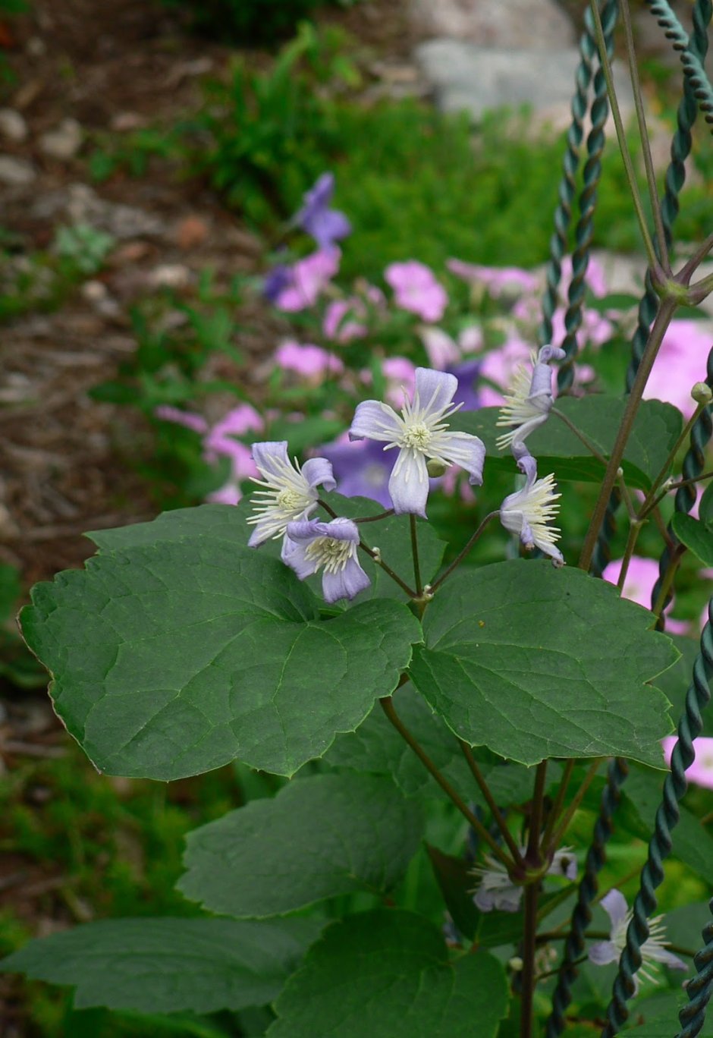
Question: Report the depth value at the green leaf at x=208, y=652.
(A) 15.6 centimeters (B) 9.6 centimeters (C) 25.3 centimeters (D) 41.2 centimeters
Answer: D

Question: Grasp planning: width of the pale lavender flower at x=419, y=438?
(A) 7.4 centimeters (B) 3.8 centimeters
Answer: B

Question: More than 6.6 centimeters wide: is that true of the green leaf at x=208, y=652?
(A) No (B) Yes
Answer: B

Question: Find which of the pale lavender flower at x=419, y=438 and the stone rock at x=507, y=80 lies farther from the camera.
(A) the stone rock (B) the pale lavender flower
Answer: A

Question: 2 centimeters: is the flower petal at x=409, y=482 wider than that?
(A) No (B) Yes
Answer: A

